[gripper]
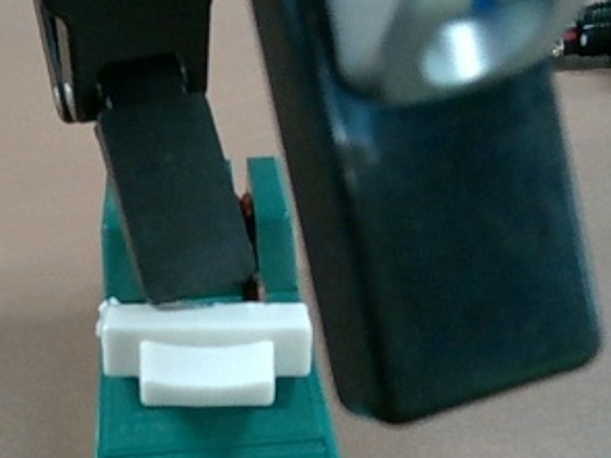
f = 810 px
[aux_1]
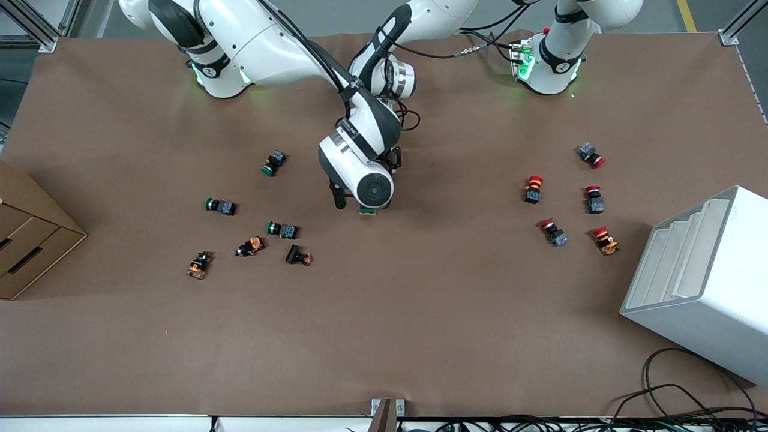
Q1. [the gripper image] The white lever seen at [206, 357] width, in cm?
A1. 1.8 centimetres

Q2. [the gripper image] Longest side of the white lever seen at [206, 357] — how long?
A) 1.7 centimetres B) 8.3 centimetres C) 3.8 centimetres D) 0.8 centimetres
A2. C

